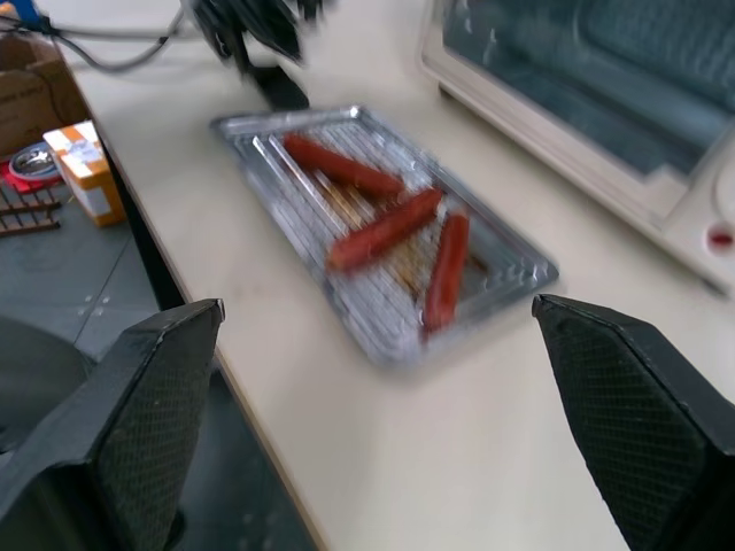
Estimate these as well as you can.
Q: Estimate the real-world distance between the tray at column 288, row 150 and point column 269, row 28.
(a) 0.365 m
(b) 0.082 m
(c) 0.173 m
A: (b)
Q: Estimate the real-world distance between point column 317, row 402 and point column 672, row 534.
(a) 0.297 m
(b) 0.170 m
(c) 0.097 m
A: (b)
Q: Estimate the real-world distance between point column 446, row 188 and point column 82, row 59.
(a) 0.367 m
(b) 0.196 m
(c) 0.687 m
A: (a)
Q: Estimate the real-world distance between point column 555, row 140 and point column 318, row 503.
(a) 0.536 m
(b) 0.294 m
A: (b)
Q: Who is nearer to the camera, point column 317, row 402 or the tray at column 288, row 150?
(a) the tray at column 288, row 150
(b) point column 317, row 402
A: (b)
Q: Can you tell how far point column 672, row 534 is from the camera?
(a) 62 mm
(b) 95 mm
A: (a)
